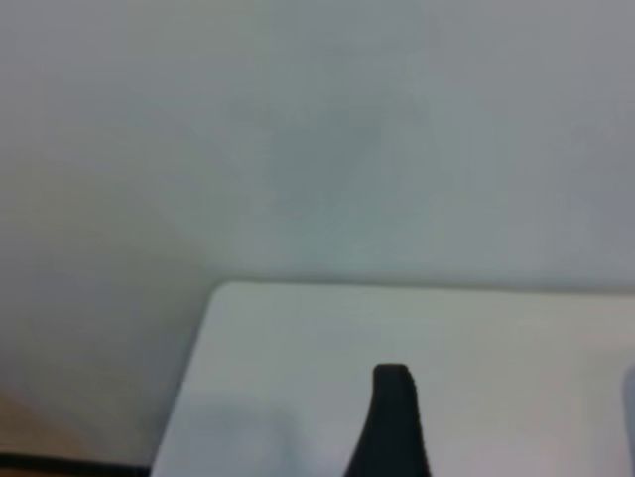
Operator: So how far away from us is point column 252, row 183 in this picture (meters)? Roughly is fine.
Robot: 0.53 meters
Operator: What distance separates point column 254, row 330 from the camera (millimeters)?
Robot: 573 millimeters
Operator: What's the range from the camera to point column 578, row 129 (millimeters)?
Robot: 452 millimeters
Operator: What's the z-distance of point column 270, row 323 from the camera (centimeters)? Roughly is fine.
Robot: 58 centimeters
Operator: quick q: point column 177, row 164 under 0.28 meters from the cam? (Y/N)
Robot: N
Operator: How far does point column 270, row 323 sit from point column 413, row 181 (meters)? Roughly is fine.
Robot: 0.23 meters
